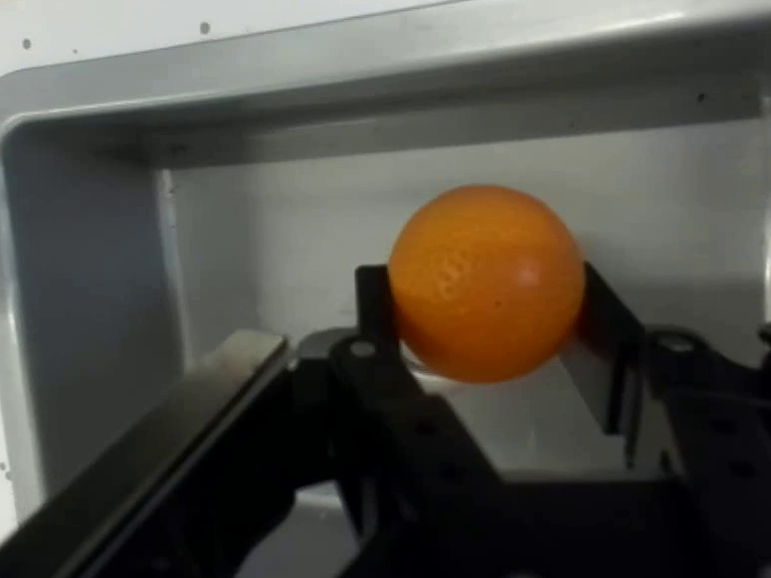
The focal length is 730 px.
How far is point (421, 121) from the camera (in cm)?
23.3
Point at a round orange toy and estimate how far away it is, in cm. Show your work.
Position in the image: (484, 267)
Opposite edges: (473, 186), (503, 380)
Size in the image = √((503 − 473)² + (380 − 186)²) = 196 px
True size ≈ 4.2 cm
Distance = focal length × true size / size in the image = 730 × 4.2 / 196 = 15.6 cm
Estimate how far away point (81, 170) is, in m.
0.25
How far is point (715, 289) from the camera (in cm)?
20.9
